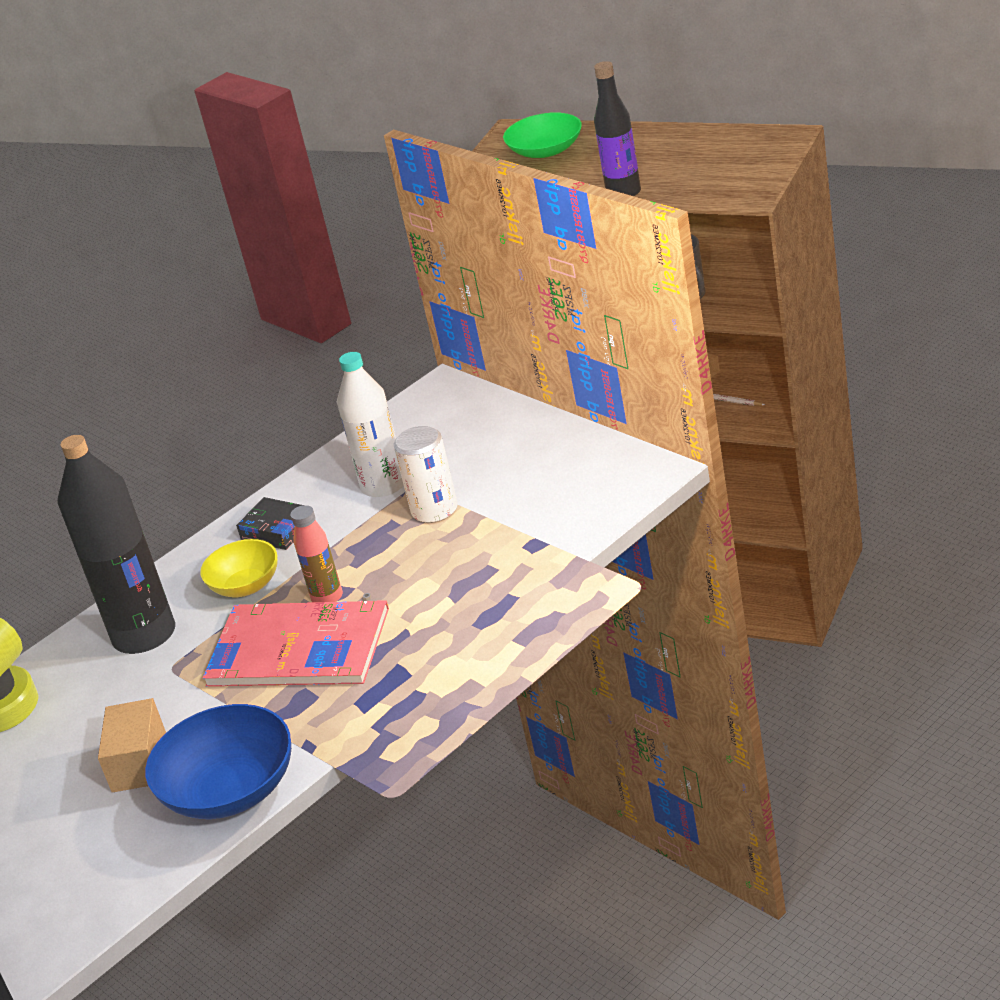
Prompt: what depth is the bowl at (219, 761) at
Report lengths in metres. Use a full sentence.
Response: The photo places the bowl at (219, 761) at a depth of 2.39 meters.

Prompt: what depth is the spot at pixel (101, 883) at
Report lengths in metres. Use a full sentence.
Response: The spot at pixel (101, 883) sits 2.26 meters from the camera.

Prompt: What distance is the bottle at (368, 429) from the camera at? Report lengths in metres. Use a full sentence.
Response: The estimated depth of the bottle at (368, 429) from the camera is 2.72 meters.

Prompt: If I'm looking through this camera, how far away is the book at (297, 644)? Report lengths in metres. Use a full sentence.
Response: The z-distance from the camera to the book at (297, 644) is 2.53 meters.

